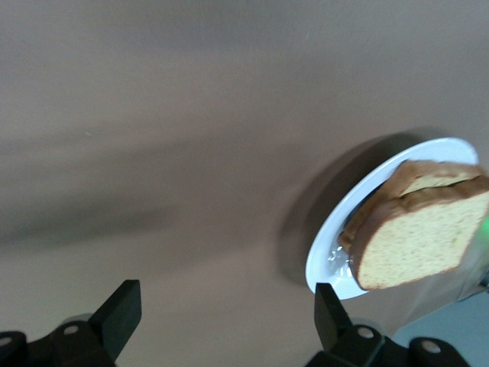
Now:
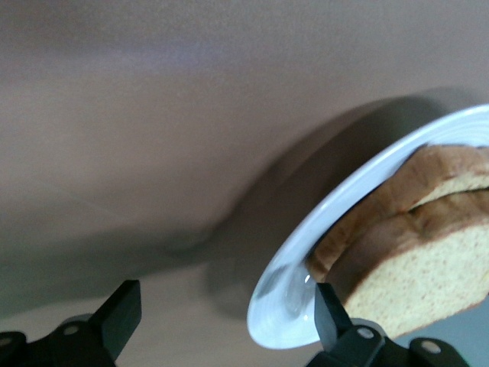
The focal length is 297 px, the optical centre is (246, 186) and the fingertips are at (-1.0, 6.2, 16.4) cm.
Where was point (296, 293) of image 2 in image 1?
[333, 258]
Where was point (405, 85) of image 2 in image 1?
[396, 127]
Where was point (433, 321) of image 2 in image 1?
[424, 276]
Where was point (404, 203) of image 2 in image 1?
[396, 192]
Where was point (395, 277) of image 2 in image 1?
[392, 234]
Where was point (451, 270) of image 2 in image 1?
[428, 233]
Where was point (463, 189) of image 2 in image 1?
[431, 186]
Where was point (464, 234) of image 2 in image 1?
[430, 209]
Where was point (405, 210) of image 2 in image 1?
[397, 196]
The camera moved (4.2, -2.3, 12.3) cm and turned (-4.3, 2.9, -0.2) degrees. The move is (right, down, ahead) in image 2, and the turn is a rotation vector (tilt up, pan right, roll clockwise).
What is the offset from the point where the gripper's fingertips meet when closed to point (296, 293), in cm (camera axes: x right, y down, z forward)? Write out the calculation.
Same point in image 1: (333, 258)
Lens distortion: small
Without the rotation = (333, 258) rotated by (4.3, -2.9, 0.2) degrees = (316, 234)
Disparity in y = 234 - 293 = -59 px
Pixels from centre = 234 - 186 = 48 px
Depth = (focal length * move down - pixels from centre * move ahead) / disparity = (297 * (-2.3) - 48 * 12.3) / (-59) = (-683.1 - 590.4) / (-59) = -1273.5 / (-59) = 21.6 cm
Right of the camera = (x - centre x) * depth / focal length = (296 - 246) * 21.6 / 297 = 3.6 cm
Down from the camera = (y - centre y) * depth / focal length = (293 - 186) * 21.6 / 297 = 7.8 cm
From the fingertips = (right, down, depth) - fingertips = (3.6, 7.8, 21.6) - (-1.0, 6.2, 16.4) = (4.6, 1.6, 5.2) cm
If I closed now, would that point be between the fingertips? no
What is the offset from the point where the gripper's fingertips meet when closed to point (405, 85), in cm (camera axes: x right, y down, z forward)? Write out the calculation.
Same point in image 1: (396, 127)
Lens distortion: small
Without the rotation = (396, 127) rotated by (4.3, -2.9, 0.2) degrees = (380, 106)
Disparity in x = 380 - 405 = -25 px
Pixels from centre = 380 - 246 = 134 px
Depth = (focal length * move right - pixels from centre * move ahead) / disparity = (297 * 4.2 - 134 * 12.3) / (-25) = (1247.4 - 1648.2) / (-25) = -400.8 / (-25) = 16.0 cm
Right of the camera = (x - centre x) * depth / focal length = (405 - 246) * 16.0 / 297 = 8.6 cm
Down from the camera = (y - centre y) * depth / focal length = (85 - 186) * 16.0 / 297 = -5.4 cm
From the fingertips = (right, down, depth) - fingertips = (8.6, -5.4, 16.0) - (-1.0, 6.2, 16.4) = (9.6, -11.6, -0.4) cm
If I closed now, would that point be between the fingertips? no
